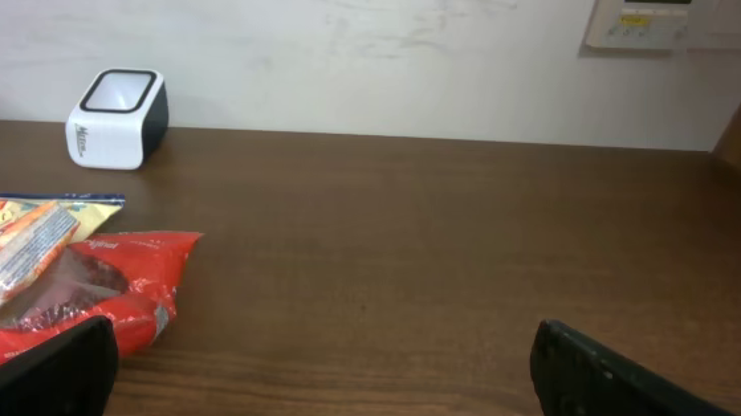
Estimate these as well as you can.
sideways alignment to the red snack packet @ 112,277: left by 15 centimetres
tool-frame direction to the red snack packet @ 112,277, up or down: down
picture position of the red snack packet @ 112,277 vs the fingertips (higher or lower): higher
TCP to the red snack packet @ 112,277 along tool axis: 17 centimetres
